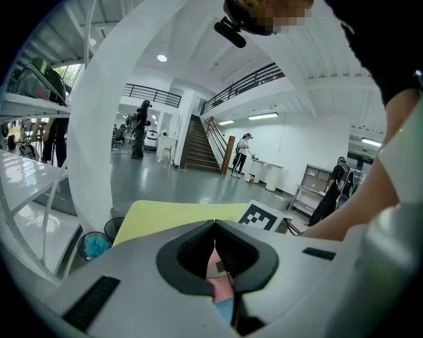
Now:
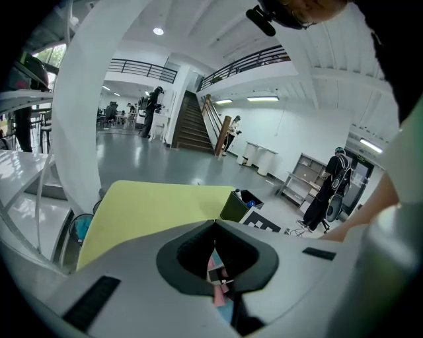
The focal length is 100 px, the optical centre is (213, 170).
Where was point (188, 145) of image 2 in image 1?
[196, 166]
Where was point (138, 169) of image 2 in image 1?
[147, 190]
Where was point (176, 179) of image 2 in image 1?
[187, 200]
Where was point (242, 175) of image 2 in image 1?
[251, 192]
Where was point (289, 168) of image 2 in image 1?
[297, 181]
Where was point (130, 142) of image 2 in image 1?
[138, 164]
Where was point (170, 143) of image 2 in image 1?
[178, 164]
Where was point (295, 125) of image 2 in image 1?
[297, 138]
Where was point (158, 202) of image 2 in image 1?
[182, 221]
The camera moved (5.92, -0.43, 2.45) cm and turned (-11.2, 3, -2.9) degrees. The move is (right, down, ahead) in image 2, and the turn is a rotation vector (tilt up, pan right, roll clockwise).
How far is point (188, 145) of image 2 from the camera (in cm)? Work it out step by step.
Match in image 1: (196, 166)
Lens distortion: small
With the camera's turn undone = (196, 166) rotated by (11.2, -3, 2.9) degrees = (191, 145)
Shift in x = 191 - 188 = 3 px, too small to triangulate
Depth by eye: about 270.1 cm
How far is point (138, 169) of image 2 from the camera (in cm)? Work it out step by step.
Match in image 1: (147, 190)
Lens distortion: too large to triangulate
Depth by eye: about 112.4 cm
